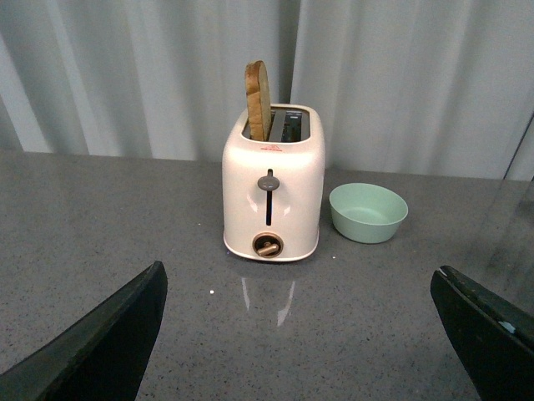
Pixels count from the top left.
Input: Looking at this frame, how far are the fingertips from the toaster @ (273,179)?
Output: Something like 0.264 m.
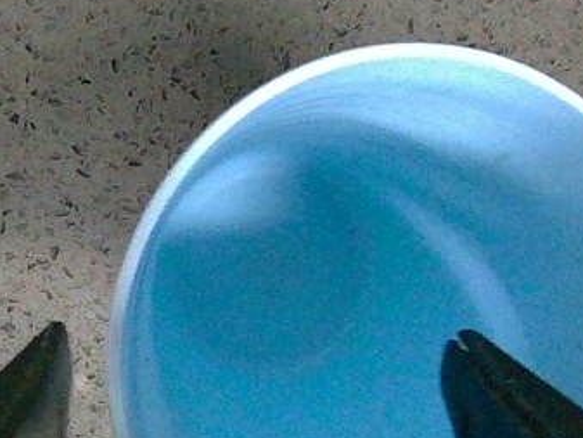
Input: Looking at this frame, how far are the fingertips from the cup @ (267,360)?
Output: Something like 0.066 m.
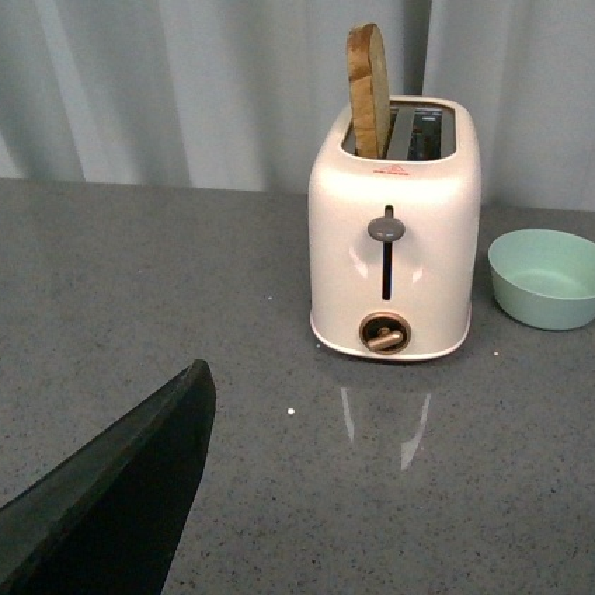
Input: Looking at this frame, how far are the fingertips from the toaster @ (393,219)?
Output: Something like 0.266 m.
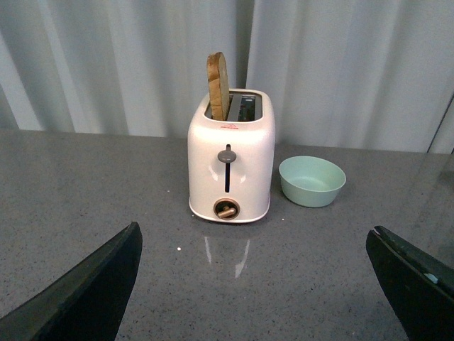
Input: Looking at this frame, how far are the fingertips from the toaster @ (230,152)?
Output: Something like 0.264 m.
